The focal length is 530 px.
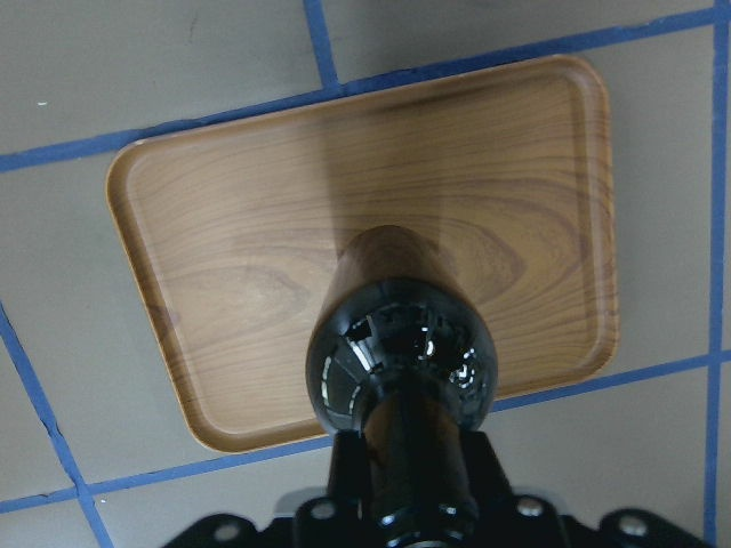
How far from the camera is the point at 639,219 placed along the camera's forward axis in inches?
14.11

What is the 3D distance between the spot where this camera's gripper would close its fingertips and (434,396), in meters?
0.022

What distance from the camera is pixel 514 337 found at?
0.378 m

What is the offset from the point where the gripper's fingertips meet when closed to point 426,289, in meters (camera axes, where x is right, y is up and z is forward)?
(0.009, 0.052, 0.034)

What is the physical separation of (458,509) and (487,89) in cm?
27.1

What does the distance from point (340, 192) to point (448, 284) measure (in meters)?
0.149

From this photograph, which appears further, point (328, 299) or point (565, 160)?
point (565, 160)

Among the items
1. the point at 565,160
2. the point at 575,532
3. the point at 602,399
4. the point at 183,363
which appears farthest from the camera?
the point at 602,399

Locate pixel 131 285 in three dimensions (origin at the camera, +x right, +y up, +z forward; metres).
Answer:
(-0.156, -0.008, 0.345)

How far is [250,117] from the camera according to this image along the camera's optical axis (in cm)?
31.8

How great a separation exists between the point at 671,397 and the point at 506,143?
0.795 feet

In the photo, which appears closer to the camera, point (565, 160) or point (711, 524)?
point (565, 160)

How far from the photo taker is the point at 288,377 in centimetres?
37.5

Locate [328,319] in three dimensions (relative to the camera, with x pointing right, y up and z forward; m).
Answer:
(-0.016, -0.017, 0.197)

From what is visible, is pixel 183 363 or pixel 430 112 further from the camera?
pixel 183 363

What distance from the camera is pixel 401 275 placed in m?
0.206

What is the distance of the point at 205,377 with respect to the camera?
0.369 m

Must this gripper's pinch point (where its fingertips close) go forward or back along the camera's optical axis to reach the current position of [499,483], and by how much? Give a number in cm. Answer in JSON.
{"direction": "back", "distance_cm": 3.3}

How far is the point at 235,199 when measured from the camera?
33.2 centimetres

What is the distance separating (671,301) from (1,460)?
0.497 meters

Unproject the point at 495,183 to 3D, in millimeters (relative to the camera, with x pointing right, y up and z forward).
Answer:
(80, 58, 341)

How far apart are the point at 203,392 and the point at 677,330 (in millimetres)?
347

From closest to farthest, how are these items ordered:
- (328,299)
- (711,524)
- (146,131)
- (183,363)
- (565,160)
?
(328,299) → (146,131) → (565,160) → (183,363) → (711,524)

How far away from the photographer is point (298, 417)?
386 mm

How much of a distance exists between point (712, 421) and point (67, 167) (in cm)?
49.9

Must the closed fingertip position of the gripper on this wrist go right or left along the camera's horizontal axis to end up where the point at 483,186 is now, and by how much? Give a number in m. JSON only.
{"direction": "right", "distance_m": 0.061}

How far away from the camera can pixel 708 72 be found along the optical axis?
0.331m
